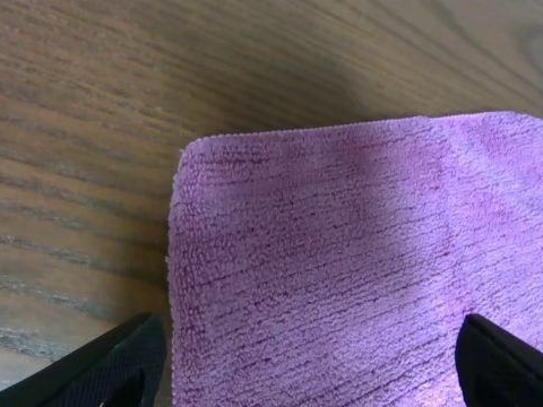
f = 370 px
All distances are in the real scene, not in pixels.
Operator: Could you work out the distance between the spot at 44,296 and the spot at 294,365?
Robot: 9.6 centimetres.
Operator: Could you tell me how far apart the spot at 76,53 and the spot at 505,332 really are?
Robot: 17.6 centimetres.
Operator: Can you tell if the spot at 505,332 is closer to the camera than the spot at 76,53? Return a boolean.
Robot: True
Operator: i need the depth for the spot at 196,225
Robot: 15.3 centimetres.
